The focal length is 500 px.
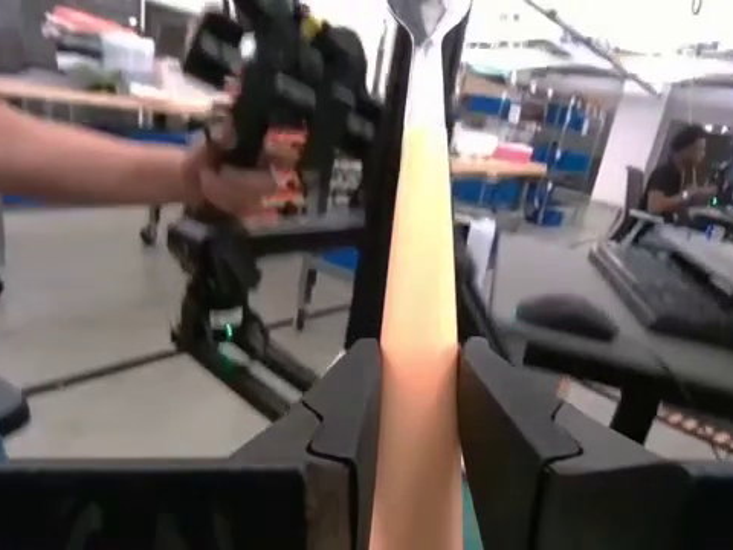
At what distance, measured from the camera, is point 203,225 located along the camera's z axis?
50.2cm

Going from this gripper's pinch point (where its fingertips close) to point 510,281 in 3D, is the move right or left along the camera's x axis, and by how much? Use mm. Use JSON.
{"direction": "right", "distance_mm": 208}

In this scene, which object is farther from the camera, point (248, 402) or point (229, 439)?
point (229, 439)

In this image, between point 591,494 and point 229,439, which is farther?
point 229,439

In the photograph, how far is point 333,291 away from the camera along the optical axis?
2.581 meters

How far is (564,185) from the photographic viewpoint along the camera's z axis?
4.554 metres

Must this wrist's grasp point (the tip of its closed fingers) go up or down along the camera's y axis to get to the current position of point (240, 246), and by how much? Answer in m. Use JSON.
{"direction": "up", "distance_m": 0.048}

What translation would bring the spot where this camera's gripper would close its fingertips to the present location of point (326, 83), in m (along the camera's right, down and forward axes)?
(-0.048, -0.194, 0.345)

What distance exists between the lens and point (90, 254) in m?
2.662

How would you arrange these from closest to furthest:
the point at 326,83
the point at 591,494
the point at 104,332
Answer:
the point at 591,494 → the point at 326,83 → the point at 104,332

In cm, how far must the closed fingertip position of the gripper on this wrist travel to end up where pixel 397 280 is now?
1.8

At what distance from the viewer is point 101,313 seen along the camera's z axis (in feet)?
6.709

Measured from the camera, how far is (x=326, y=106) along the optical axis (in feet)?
1.498

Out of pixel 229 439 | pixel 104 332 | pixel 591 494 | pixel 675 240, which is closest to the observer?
pixel 591 494

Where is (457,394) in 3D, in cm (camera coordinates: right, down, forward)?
(1.8, 2.4, 10.0)

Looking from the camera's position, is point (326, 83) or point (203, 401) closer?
point (326, 83)

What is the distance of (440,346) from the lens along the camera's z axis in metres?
0.103

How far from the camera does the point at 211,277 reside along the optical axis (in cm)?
50.2

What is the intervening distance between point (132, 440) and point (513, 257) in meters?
1.172

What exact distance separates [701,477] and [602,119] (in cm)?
506.6

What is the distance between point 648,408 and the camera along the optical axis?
0.574 metres

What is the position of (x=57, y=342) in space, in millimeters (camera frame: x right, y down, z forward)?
(-1119, 246, 1785)

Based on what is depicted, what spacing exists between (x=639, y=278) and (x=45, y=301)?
86.57 inches

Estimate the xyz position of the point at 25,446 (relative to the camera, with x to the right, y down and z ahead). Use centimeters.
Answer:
(-91.6, 46.1, 132.0)

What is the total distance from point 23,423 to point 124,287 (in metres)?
1.832

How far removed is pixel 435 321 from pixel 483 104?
4543mm

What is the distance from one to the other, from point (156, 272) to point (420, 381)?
2689mm
